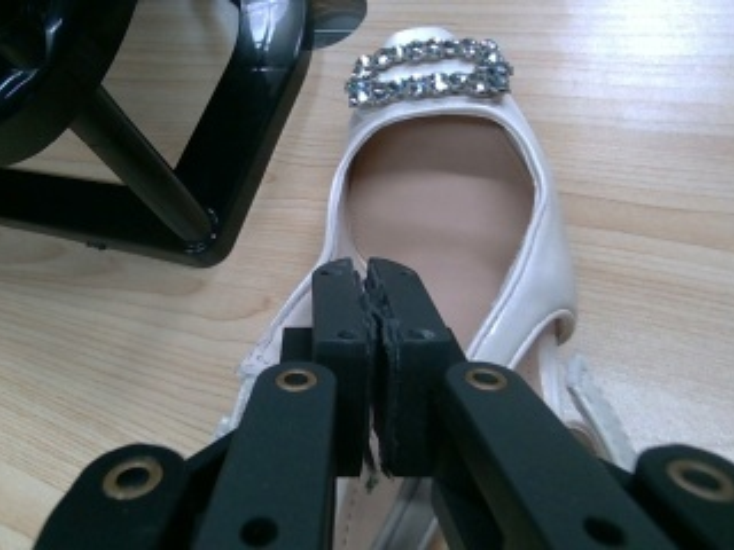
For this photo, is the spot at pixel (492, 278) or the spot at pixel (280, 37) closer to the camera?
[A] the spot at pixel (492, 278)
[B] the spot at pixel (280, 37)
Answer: A
